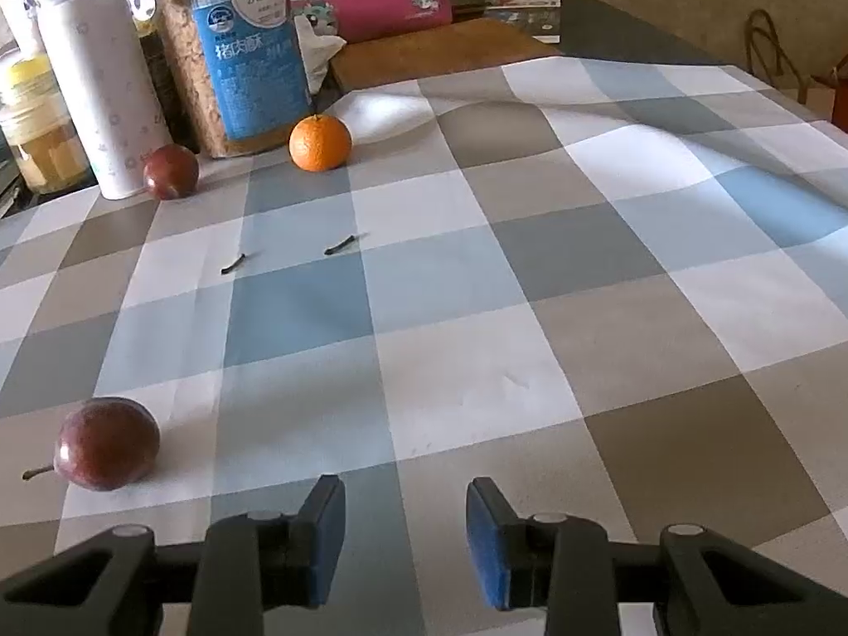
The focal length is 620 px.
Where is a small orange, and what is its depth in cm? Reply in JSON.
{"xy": [318, 141], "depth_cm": 36.3}
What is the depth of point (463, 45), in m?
0.493
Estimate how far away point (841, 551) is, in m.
0.145
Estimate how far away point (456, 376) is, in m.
0.228
